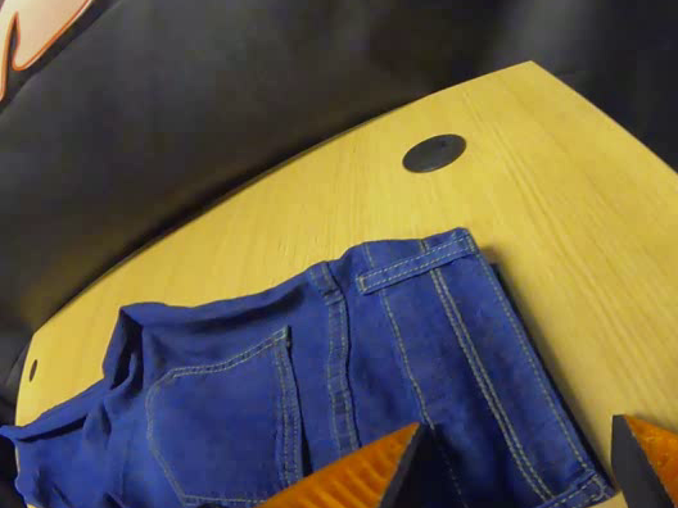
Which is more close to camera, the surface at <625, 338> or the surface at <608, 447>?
surface at <608, 447>
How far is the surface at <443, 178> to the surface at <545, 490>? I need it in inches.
9.6
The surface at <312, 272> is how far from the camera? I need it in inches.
8.9
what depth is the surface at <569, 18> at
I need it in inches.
13.6
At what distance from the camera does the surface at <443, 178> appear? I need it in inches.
11.5
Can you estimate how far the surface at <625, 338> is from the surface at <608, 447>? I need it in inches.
2.2
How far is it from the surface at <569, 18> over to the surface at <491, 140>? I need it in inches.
9.7
